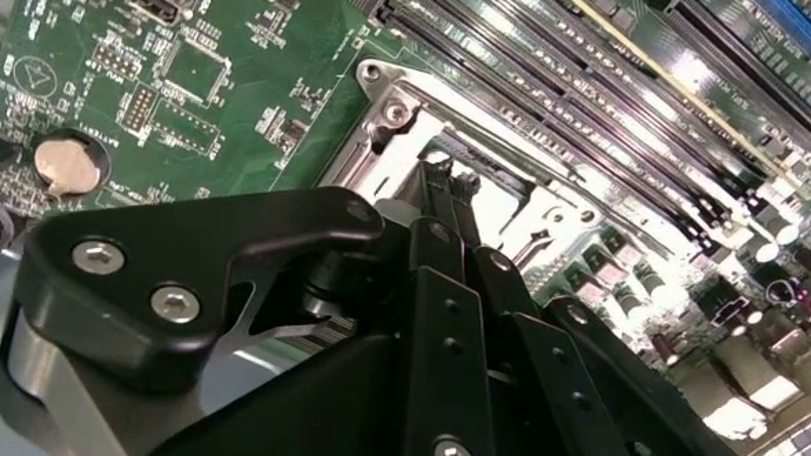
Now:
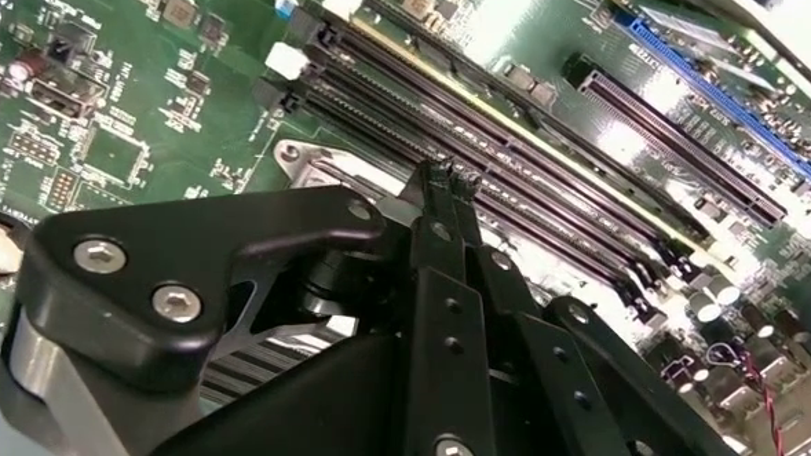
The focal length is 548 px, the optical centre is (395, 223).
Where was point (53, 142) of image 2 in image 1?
[136, 55]
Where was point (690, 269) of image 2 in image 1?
[756, 202]
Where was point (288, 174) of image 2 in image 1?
[368, 95]
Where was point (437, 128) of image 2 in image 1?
[518, 52]
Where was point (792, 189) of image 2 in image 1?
out of view
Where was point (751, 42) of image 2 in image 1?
out of view
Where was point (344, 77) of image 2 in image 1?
out of view
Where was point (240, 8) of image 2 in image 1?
out of view
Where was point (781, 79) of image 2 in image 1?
out of view
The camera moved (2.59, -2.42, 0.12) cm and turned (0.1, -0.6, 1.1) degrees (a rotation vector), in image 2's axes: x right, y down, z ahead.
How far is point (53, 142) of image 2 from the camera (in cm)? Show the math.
Match in image 1: (136, 55)
Lens distortion: small
Without the rotation = (136, 55) rotated by (-0.1, 0.6, -1.1) degrees = (140, 62)
Shift in x = 140 − 53 = 87 px
Pixels from centre = 140 − 395 = -255 px
Depth = (focal length × move right − pixels from centre × move ahead) ÷ shift = (548 × 2.59 − (-255) × 0.12) ÷ 87 = (1419.32 − (-30.6)) ÷ 87 = 1449.92 ÷ 87 = 16.7 cm
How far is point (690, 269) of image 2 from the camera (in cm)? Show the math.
Match in image 1: (756, 202)
Lens distortion: small
Without the rotation = (756, 202) rotated by (-0.1, 0.6, -1.1) degrees = (764, 196)
Shift in x = 764 − 690 = 74 px
Pixels from centre = 764 − 395 = 369 px
Depth = (focal length × move right − pixels from centre × move ahead) ÷ shift = (548 × 2.59 − 369 × 0.12) ÷ 74 = (1419.32 − 44.28) ÷ 74 = 1375.04 ÷ 74 = 18.6 cm
